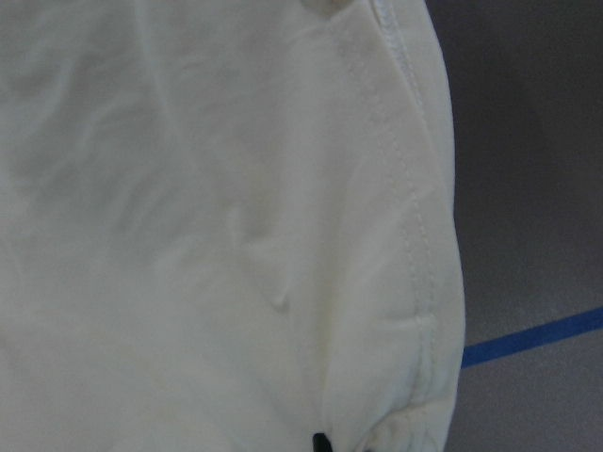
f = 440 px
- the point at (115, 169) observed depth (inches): 8
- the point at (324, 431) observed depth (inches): 6
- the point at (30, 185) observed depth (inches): 8
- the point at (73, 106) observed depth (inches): 8
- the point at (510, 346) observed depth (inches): 8
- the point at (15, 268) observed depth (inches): 8
